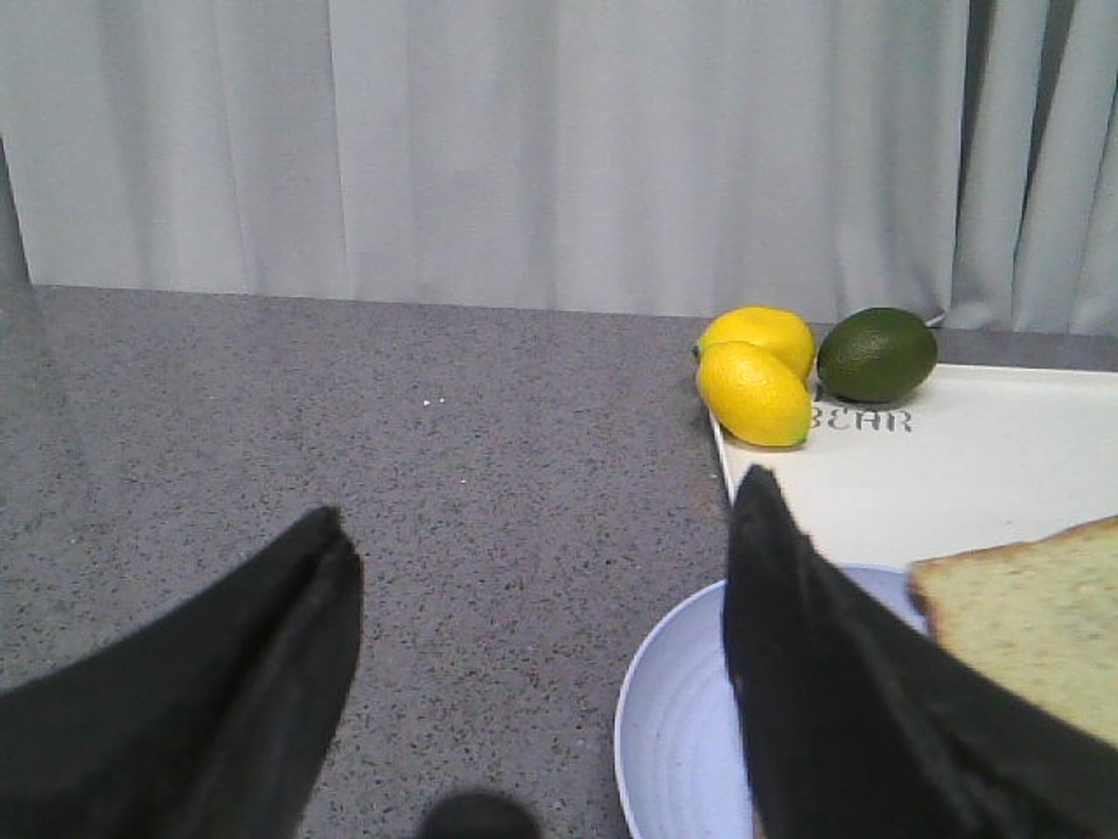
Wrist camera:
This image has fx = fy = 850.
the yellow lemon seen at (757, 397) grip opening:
5.4 centimetres
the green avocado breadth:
7.9 centimetres
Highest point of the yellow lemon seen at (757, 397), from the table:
6.0 centimetres
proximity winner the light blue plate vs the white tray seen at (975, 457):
the light blue plate
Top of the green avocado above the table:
6.6 centimetres
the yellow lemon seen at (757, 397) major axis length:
8.7 centimetres
